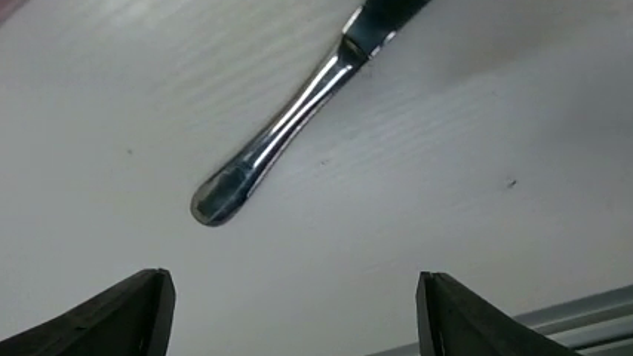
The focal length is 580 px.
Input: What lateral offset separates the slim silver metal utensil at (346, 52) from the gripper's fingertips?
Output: 1.5 cm right
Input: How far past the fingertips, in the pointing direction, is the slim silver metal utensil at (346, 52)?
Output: 7.3 cm
